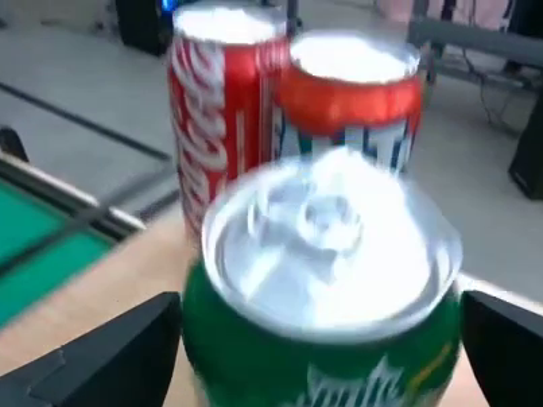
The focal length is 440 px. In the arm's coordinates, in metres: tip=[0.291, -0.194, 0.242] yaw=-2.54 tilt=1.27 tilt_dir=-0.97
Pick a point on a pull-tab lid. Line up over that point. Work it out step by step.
Pull-tab lid: pixel (324, 232)
Spot straight below the gripper: (330, 313)
Error right in the image ≈ -0.004 m
Error up in the image ≈ -0.007 m (measured in the arm's xy plane; from this camera angle, the point appears above the landing spot)
Image right, in the arm's axes = (cos(yaw), sin(yaw)) = (cos(-2.54), sin(-2.54)) = (-0.824, -0.566)
Image up, in the arm's axes = (-sin(yaw), cos(yaw)) = (0.566, -0.824)
Move = error right * image right + error up * image up = -0.004 * (-0.824, -0.566) + (-0.007) * (0.566, -0.824) = (-0.001, 0.008) m
Goal = tip + move = (0.291, -0.194) + (-0.001, 0.008) = (0.290, -0.186) m
Length of the move = sqrt((-0.001)^2 + 0.008^2) = 0.008 m
Already lined up (within 0.02 m)? 0.008 < 0.02, so yes
